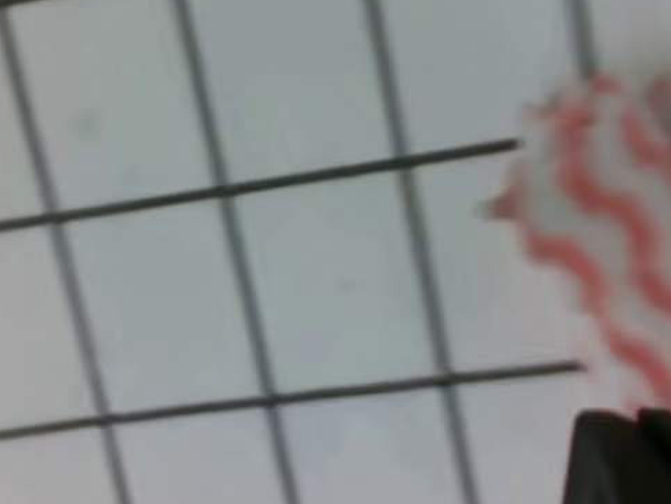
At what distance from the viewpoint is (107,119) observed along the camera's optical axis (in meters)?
0.183

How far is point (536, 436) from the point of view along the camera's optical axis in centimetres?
18.9

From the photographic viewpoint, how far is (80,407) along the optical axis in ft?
0.650

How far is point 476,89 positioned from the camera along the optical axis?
17.7 centimetres

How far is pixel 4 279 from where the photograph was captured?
18.9 cm

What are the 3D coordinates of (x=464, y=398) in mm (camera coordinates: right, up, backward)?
(28, -32, -189)

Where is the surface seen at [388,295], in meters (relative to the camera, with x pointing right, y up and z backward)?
(0.012, -0.010, -0.186)

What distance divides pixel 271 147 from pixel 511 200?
52mm

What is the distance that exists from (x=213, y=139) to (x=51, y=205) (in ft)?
0.133

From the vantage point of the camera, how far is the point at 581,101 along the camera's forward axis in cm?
17.6

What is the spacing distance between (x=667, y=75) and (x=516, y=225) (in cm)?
4.1

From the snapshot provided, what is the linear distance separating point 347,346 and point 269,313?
0.063 feet

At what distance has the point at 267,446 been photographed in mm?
194

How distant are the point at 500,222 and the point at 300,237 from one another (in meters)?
0.043

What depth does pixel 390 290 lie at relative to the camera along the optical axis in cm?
18.6

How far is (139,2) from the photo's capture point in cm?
17.8

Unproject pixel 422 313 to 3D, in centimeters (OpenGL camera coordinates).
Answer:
(1.9, -1.4, -18.6)

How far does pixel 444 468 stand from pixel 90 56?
0.120 meters
